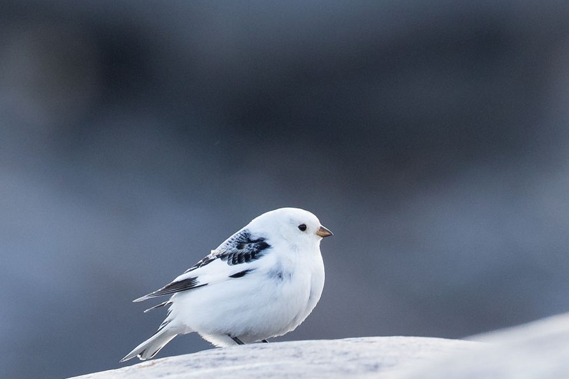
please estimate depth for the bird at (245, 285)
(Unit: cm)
72.9 cm from the camera.
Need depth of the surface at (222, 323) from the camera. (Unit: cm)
It's 73.5 cm away.
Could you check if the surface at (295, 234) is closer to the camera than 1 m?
Yes
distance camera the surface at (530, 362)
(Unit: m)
Maybe 0.451 m.
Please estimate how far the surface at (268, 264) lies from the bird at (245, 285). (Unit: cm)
They're about 2.1 cm apart.
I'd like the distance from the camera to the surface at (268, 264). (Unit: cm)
Approximately 74.0 cm.
